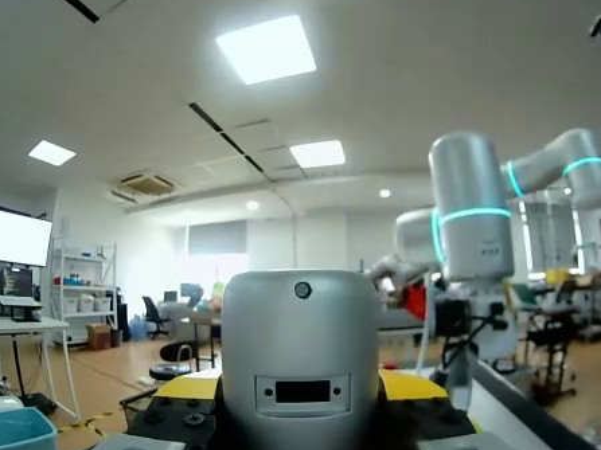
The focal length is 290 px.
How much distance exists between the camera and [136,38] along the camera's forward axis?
143.1cm

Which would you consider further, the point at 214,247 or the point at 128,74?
the point at 214,247

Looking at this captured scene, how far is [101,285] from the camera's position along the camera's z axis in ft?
12.661

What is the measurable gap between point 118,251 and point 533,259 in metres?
7.383

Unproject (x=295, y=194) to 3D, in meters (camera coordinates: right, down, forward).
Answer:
(-0.088, -0.505, 4.632)

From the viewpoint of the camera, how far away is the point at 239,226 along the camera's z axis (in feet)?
17.817

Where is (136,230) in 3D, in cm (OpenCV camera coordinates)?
(-324.7, 4.5, 498.8)

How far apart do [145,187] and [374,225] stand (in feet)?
12.832

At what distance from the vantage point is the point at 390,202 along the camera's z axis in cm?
499.9

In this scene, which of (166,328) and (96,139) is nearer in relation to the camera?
(96,139)

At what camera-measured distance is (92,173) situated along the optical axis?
10.787 feet

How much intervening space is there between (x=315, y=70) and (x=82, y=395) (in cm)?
341.4

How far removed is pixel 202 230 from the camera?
18.278 feet

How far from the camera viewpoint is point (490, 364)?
1.628 meters

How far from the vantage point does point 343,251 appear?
4.930 metres

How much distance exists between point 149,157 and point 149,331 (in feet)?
11.034

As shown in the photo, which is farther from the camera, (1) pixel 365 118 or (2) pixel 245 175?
(2) pixel 245 175
